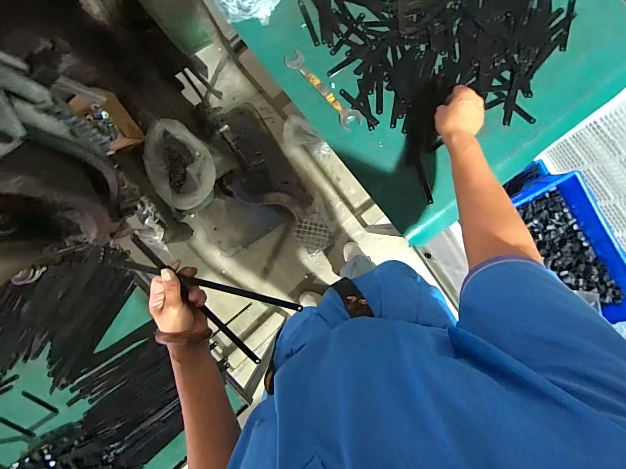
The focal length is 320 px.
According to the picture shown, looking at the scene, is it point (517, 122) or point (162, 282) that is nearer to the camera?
point (162, 282)

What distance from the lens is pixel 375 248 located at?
145.0 cm

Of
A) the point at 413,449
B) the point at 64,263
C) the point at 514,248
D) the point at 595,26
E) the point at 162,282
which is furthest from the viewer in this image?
the point at 64,263

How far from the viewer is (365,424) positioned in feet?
0.855

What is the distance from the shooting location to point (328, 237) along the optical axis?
1.369 metres

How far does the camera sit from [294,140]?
1444 mm

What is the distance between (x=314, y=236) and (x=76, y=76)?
3.283 ft

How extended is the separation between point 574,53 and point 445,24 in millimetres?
251

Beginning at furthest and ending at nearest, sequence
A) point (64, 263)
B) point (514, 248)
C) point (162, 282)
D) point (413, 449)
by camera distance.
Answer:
point (64, 263) > point (162, 282) > point (514, 248) > point (413, 449)

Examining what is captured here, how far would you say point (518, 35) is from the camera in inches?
24.39

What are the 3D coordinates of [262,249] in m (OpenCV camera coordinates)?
(-0.242, 0.074, 1.519)

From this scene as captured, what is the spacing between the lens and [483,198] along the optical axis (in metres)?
0.447

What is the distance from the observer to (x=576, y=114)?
24.23 inches

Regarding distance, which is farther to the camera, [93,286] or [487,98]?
[93,286]

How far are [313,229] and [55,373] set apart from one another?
37.06 inches

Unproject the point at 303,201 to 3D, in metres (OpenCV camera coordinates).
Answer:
(-0.046, -0.157, 1.500)

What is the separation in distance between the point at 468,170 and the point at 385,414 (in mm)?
368

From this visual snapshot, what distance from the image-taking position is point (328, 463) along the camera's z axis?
0.844 ft

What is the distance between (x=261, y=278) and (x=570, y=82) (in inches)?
51.24

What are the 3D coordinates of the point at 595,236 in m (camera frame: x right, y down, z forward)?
(0.938, 0.007, 1.048)

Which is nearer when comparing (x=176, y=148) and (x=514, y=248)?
(x=514, y=248)

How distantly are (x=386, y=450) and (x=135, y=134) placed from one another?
1.911ft

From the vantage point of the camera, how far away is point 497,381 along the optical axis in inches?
8.66
